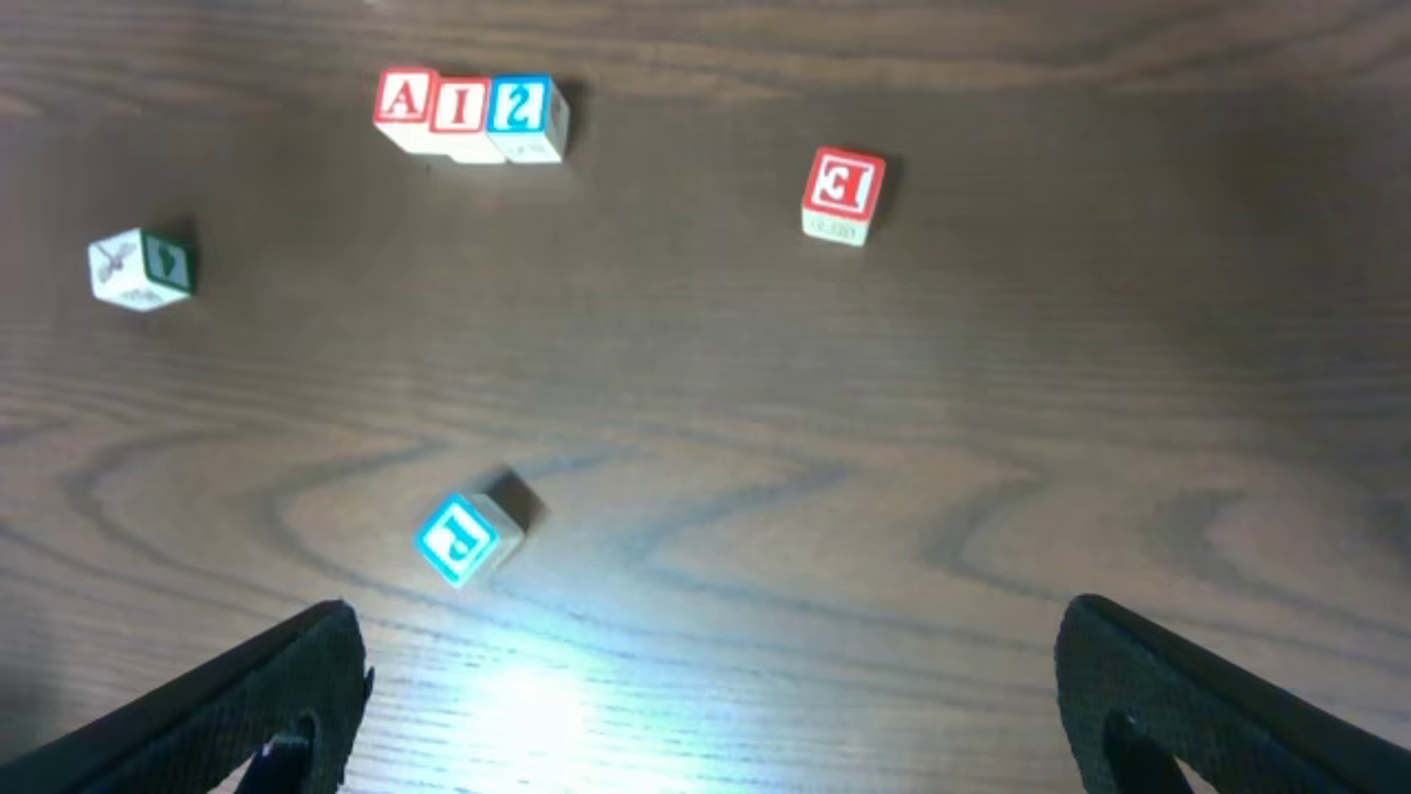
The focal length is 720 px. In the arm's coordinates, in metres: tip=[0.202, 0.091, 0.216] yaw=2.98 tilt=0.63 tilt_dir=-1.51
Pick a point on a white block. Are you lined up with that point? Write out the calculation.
White block: pixel (525, 100)
Spot straight below the gripper: (783, 566)
Error right in the picture ≈ -0.116 m
Error up in the picture ≈ 0.214 m
Picture right, in the arm's axes = (cos(yaw), sin(yaw)) = (cos(2.98), sin(2.98)) = (-0.987, 0.161)
Picture up, in the arm's axes = (-sin(yaw), cos(yaw)) = (-0.161, -0.987)
Move = error right × picture right + error up × picture up = -0.116 × (-0.987, 0.161) + 0.214 × (-0.161, -0.987) = (0.080, -0.230) m
Target = tip + move = (0.202, 0.091) + (0.080, -0.230) = (0.282, -0.139) m
Length of the move = √(0.080² + (-0.230)²) = 0.244 m
Lined up (within 0.02 m)? 0.244 ≥ 0.02, so no
